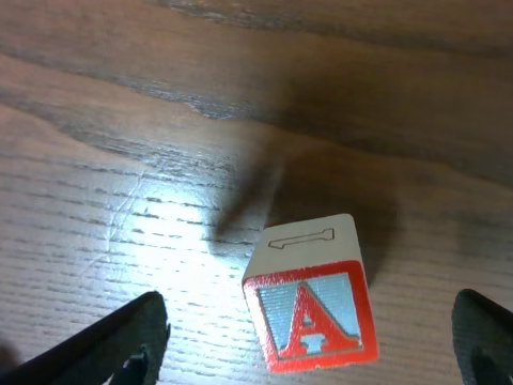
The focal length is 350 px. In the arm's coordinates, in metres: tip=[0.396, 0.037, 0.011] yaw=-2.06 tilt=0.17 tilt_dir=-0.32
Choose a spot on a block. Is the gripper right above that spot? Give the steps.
Block: pixel (304, 276)
Going straight down, the gripper lands at: (303, 318)
Offset right in the image ≈ 0.000 m
Offset up in the image ≈ 0.017 m
Image right, in the arm's axes = (cos(yaw), sin(yaw)) = (cos(-2.06), sin(-2.06)) = (-0.470, -0.883)
Image up, in the arm's axes = (-sin(yaw), cos(yaw)) = (0.883, -0.470)
Move = offset right × image right + offset up × image up = 0.000 × (-0.470, -0.883) + 0.017 × (0.883, -0.470) = (0.015, -0.008) m
New position = tip + move = (0.396, 0.037) + (0.015, -0.008) = (0.411, 0.029) m
Length of the move = √(0.015² + (-0.008)²) = 0.017 m
Lined up (within 0.02 m)? 0.017 < 0.02, so yes
